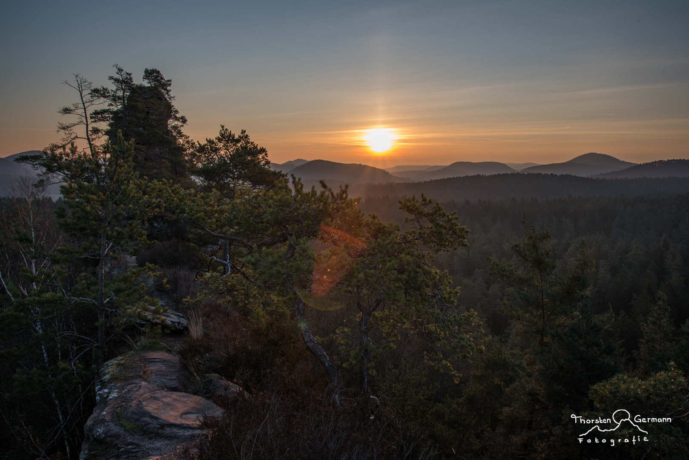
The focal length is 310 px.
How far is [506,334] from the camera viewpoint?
151 feet

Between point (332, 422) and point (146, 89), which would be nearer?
point (332, 422)

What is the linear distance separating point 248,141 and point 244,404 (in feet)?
53.9

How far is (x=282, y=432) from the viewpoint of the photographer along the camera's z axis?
144 inches

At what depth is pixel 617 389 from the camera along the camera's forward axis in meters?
4.43

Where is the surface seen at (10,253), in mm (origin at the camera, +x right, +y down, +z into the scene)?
(-23856, 1655, 21812)

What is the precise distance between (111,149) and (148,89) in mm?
22665

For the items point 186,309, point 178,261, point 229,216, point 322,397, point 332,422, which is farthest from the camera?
point 178,261

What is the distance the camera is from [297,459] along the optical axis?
331 cm

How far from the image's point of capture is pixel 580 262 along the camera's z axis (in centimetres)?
1259

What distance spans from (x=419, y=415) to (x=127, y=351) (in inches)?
485

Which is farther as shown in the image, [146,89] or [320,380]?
[146,89]

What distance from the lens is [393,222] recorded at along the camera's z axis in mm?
6938

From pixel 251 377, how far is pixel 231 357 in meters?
0.77

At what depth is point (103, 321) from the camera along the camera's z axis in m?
6.57

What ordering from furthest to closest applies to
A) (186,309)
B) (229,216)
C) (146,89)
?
(146,89) → (186,309) → (229,216)

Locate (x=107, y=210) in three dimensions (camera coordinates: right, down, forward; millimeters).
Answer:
(-5429, -445, 7020)

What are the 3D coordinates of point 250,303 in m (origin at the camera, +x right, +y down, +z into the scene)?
(-2.72, 2.10, 8.81)

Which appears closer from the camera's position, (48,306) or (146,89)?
(48,306)

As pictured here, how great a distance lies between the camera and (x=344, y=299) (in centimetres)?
828

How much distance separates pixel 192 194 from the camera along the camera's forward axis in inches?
335

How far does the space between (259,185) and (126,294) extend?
13.2 metres

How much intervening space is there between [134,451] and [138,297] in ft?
14.8
